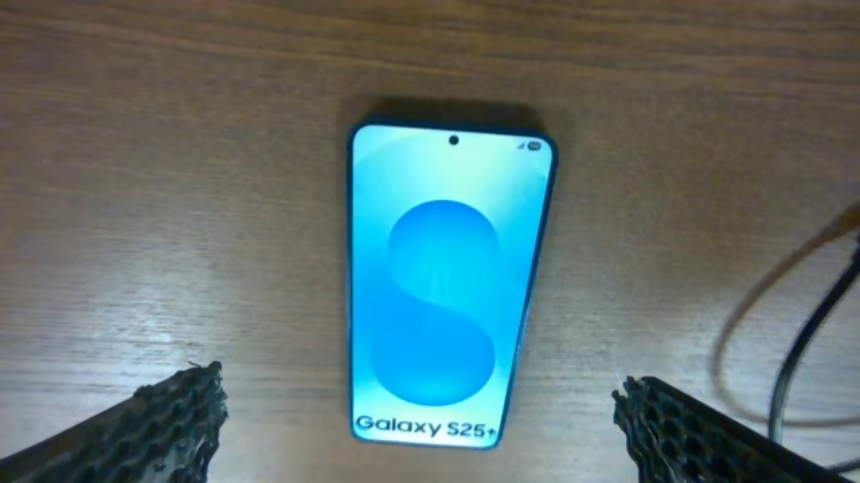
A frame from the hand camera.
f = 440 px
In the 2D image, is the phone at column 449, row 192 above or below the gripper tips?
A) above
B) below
A) above

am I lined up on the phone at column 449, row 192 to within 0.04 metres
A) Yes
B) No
A) Yes

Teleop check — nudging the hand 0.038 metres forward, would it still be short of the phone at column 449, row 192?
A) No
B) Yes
B) Yes

